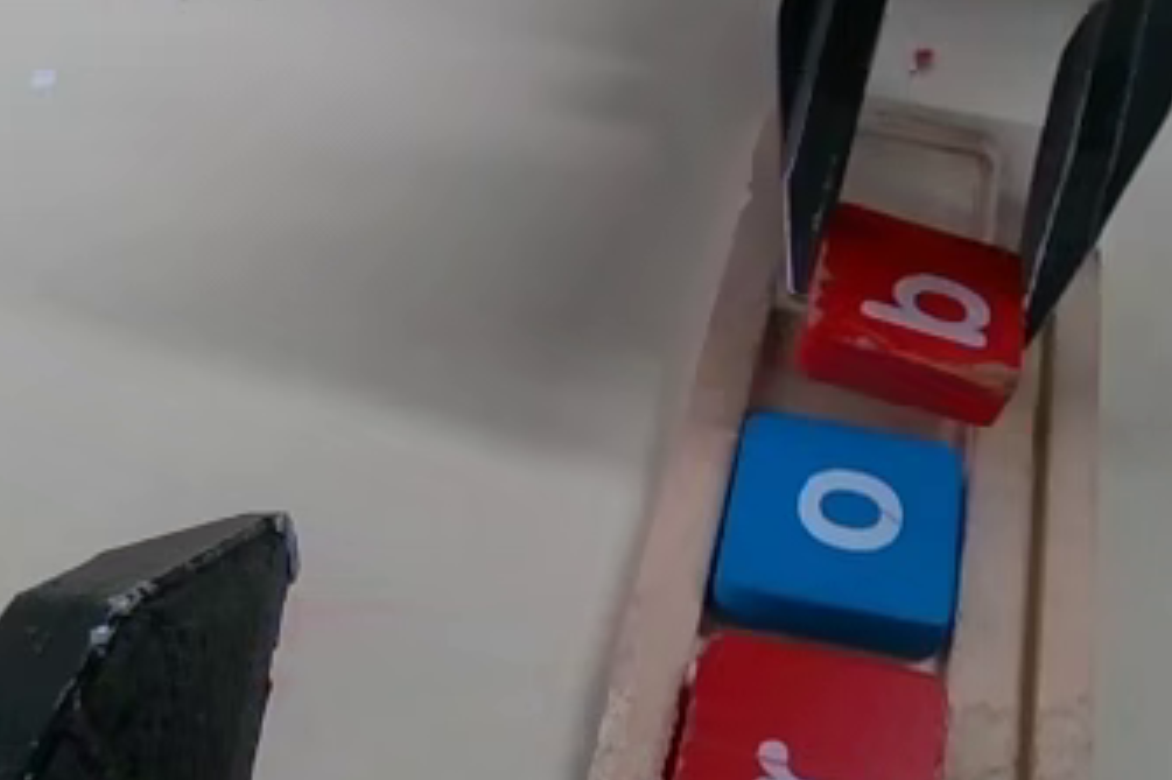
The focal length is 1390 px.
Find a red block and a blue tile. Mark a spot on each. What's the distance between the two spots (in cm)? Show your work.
Red block: at (806, 774), depth: about 15.9 cm
Blue tile: at (837, 540), depth: about 18.1 cm
Gap in the image plane: about 2.7 cm
Depth gap = 18.1 - 15.9 = 2.2 cm
Distance = sqrt(gap in the image plane^2 + depth gap^2) = sqrt(2.7^2 + 2.2^2) = 3.5 cm
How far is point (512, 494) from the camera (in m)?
0.197
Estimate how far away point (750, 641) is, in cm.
17.1
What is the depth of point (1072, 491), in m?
0.195
